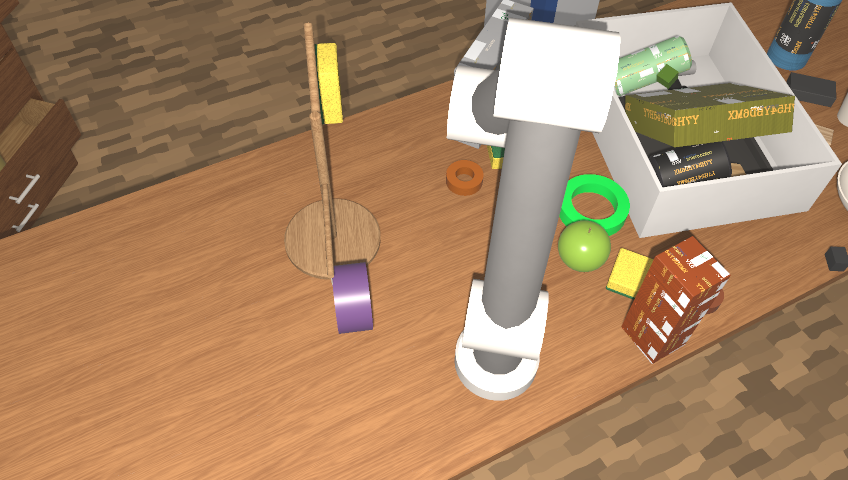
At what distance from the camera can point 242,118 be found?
2.590m

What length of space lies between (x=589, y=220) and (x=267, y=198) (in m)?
0.533

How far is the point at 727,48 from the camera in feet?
4.596

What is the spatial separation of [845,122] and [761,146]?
0.584ft

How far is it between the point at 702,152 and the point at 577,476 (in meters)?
1.041

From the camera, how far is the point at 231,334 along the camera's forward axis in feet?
3.612

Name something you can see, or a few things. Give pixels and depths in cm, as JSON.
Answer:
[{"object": "block", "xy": [667, 76], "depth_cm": 128.8}, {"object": "box", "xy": [710, 114], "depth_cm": 112.7}]

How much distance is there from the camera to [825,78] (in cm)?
144.0

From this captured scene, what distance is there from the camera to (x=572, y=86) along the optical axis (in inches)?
25.24

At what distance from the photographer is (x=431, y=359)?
3.553 ft

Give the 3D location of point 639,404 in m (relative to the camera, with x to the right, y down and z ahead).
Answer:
(0.580, 0.443, 2.007)

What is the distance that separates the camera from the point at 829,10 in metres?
1.336

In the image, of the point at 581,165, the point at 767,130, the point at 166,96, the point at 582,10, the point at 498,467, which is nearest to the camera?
the point at 767,130

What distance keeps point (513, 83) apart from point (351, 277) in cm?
44.7

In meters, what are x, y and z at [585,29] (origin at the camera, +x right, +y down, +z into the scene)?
(0.143, -0.187, 0.662)

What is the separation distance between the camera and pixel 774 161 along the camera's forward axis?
131.1 centimetres

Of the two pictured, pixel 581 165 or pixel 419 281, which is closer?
pixel 419 281

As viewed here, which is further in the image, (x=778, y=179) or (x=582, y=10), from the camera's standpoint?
(x=582, y=10)
